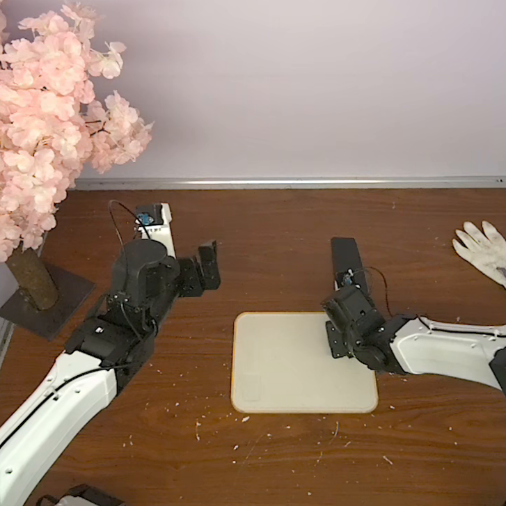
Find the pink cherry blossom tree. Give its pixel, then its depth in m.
(10, 113), 0.652 m
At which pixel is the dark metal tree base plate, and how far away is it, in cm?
(19, 310), 102.4 cm
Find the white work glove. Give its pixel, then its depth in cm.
(481, 249), 110.3 cm
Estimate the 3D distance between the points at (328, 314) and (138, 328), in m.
0.307
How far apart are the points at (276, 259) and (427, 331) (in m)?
0.511
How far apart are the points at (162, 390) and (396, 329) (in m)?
0.454
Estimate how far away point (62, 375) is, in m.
0.526
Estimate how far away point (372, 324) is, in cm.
75.3
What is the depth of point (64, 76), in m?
0.637
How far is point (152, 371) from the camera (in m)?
0.936
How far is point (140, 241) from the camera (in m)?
0.626
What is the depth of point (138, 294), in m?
0.585
